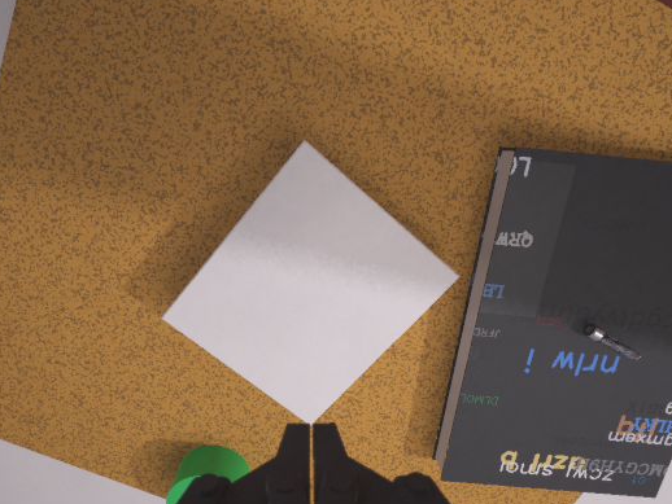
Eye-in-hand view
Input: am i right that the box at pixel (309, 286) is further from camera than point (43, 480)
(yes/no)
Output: No
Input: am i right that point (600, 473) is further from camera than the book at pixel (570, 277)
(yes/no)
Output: Yes
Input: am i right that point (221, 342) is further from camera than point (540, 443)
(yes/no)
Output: No
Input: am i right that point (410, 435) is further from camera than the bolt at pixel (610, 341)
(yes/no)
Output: Yes
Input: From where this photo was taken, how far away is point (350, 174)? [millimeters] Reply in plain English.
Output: The depth is 214 mm.
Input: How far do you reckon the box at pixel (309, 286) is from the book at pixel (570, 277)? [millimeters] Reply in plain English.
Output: It comes to 134 mm.
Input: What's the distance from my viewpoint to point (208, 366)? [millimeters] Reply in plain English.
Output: 237 mm or so.
